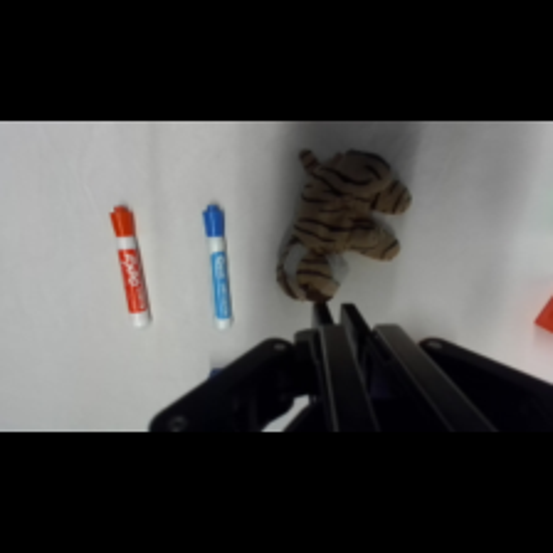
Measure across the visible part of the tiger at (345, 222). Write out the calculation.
Physical size ≈ 12.0 cm
Endpoints: (331, 298), (360, 151)
Size in pixels = sqrt((360 - 331)^2 + (298 - 151)^2) = 150 px
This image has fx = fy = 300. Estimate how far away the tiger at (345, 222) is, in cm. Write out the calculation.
Distance = focal length * physical size / size in pixels = 300 * 12.0 / 150 = 24.0 cm
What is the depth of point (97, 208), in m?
0.296
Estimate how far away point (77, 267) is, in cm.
31.3
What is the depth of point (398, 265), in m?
0.294
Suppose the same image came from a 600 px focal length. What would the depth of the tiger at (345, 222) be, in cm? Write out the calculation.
Distance = focal length * physical size / size in pixels = 600 * 12.0 / 150 = 48.0 cm
